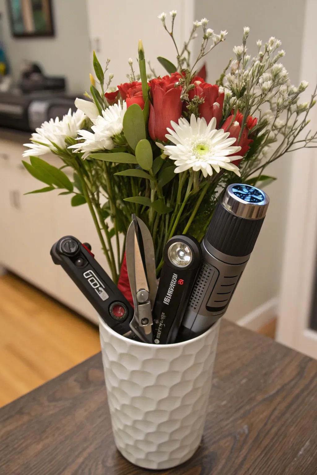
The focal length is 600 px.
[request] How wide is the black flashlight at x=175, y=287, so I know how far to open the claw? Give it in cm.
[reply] 3.0
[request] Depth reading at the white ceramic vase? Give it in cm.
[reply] 58.5
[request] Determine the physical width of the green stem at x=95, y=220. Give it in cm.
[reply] 0.4
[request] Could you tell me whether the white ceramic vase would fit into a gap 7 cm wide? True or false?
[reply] False.
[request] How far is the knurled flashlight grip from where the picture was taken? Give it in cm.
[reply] 54.1
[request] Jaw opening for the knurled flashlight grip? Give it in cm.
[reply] 4.2
